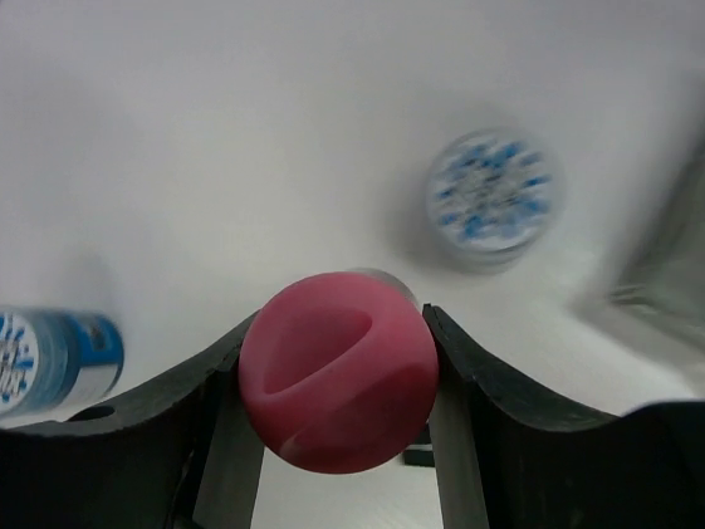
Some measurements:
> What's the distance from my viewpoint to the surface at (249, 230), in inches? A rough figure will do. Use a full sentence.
From the viewpoint of this photo, the surface at (249, 230) is 14 inches away.
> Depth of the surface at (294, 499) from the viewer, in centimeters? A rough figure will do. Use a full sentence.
From where the picture was taken, the surface at (294, 499) is about 31 centimeters away.
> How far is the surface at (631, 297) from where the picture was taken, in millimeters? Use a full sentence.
Looking through the camera, the surface at (631, 297) is about 285 millimeters away.
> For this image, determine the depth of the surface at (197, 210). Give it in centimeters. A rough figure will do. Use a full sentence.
Seen from the camera, the surface at (197, 210) lies at a depth of 36 centimeters.
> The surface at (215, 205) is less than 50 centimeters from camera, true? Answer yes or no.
Yes
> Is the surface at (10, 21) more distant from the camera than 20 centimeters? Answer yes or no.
Yes
